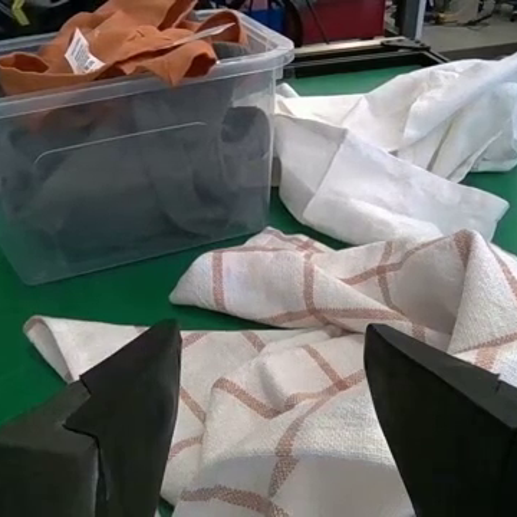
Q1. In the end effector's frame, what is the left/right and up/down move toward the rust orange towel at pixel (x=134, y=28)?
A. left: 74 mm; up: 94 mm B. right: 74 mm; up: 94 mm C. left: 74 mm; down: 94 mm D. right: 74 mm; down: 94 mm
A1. A.

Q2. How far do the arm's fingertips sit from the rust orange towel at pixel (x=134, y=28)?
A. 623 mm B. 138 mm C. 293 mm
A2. C.

